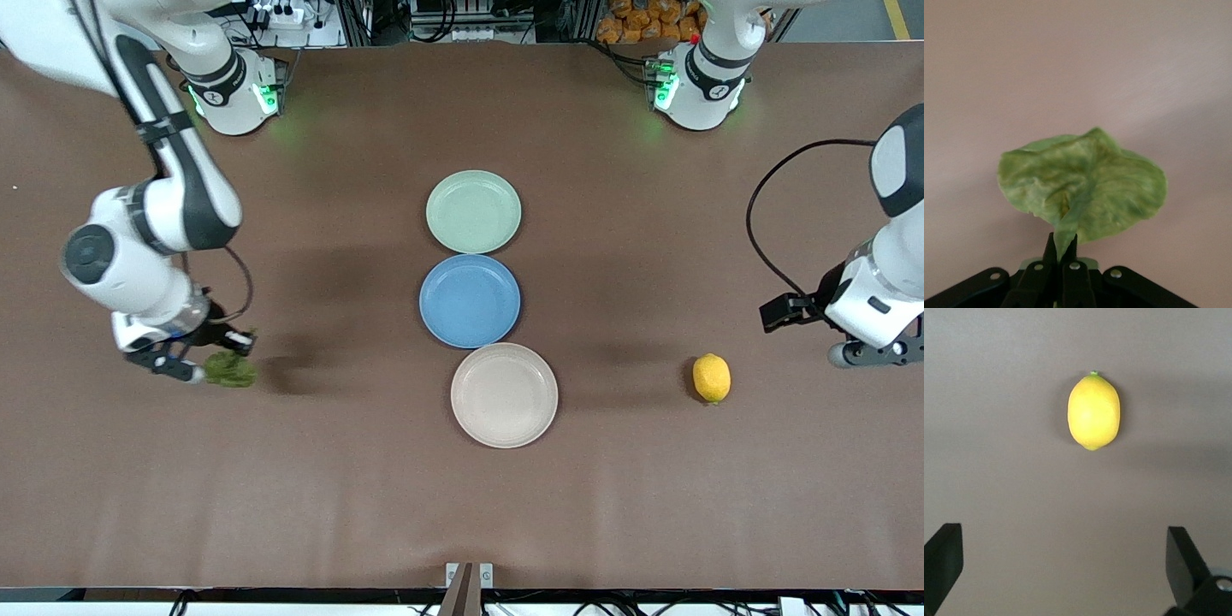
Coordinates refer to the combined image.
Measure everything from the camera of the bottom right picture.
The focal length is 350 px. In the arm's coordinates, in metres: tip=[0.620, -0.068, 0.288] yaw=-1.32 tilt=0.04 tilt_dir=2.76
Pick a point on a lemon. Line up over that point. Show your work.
Lemon: at (1093, 411)
Spot straight below the gripper: (1082, 441)
Offset right in the image ≈ 0.012 m
Offset up in the image ≈ 0.036 m
Image right, in the arm's axes = (cos(yaw), sin(yaw)) = (cos(-1.32), sin(-1.32)) = (0.248, -0.969)
Image up, in the arm's axes = (-sin(yaw), cos(yaw)) = (0.969, 0.248)
Move = offset right · image right + offset up · image up = 0.012 · (0.248, -0.969) + 0.036 · (0.969, 0.248) = (0.038, -0.003) m
Target = tip + move = (0.620, -0.068) + (0.038, -0.003) = (0.658, -0.071) m
Distance to move = √(0.038² + (-0.003)²) = 0.038 m
Lined up before the move (within 0.02 m)? 0.038 ≥ 0.02, so no
